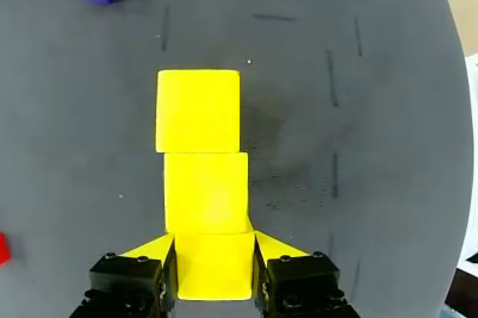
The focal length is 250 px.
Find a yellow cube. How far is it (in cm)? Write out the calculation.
Position in the image: (198, 99)
Edges: (156, 111), (239, 111)
Apparent span = 239 - 156 = 83 px
True span ~ 3.0 cm
Distance from the camera = focal length * true span / apparent span = 250 * 3.0 / 83 = 9.0 cm
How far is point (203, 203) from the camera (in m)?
0.09
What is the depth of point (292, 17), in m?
0.18
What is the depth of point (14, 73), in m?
0.17
